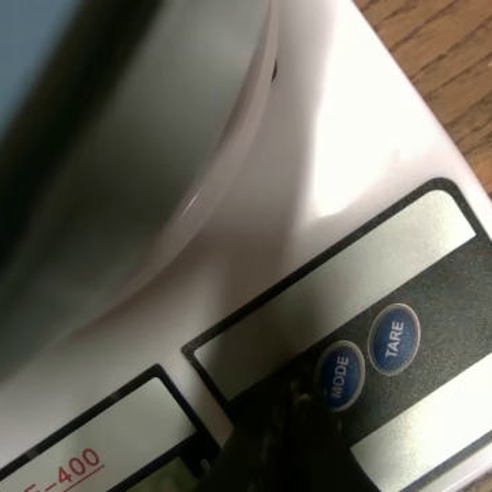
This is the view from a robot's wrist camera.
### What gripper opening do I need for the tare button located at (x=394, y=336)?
0.011 m

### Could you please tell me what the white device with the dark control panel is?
It is a digital weighing scale.

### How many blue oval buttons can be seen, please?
Two buttons

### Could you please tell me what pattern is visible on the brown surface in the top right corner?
Wood grain

